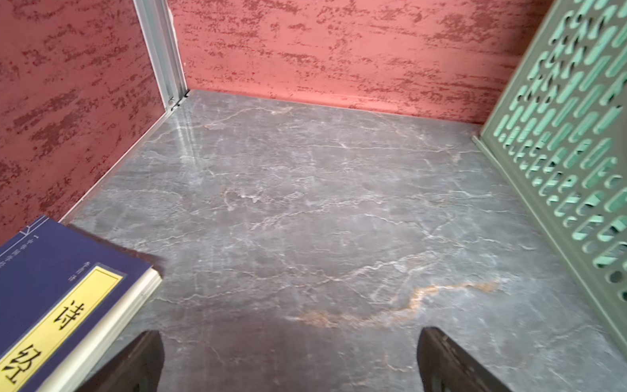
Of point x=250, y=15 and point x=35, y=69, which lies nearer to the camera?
point x=35, y=69
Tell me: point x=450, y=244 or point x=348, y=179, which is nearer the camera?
point x=450, y=244
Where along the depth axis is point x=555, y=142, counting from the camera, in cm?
27.0
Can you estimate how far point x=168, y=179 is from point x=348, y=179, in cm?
19.5
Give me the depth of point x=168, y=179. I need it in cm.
27.3
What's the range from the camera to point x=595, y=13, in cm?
24.0
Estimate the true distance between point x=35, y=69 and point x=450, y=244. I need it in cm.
42.3
